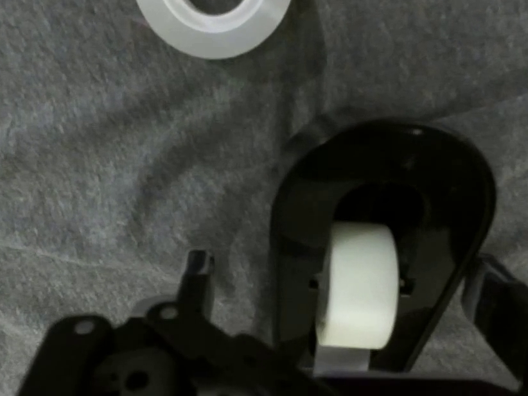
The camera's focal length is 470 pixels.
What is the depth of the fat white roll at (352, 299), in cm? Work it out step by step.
True size ≈ 2.4 cm
Opposite edges: (318, 296), (398, 304)
Size in pixels = √((398 − 318)² + (304 − 296)²) = 80 px
Depth = focal length × true size / size in pixels = 470 × 2.4 / 80 = 14.1 cm
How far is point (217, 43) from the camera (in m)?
0.161
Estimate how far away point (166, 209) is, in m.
0.203
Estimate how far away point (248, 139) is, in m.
0.190
